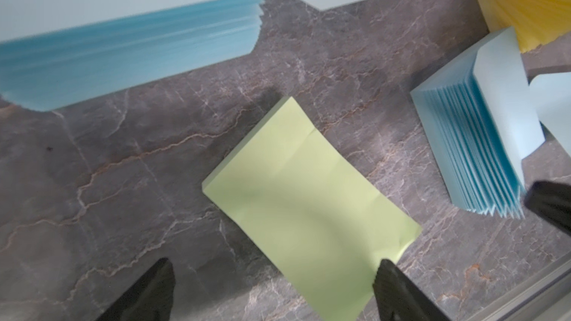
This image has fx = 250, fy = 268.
Using the camera on my hand, how far up or down is the green page at <283, 171> from where I point? (in cm) -> 2.7cm up
What forward advance puts the fingertips level with the green page at <283, 171>? (in cm) -> 2.4cm
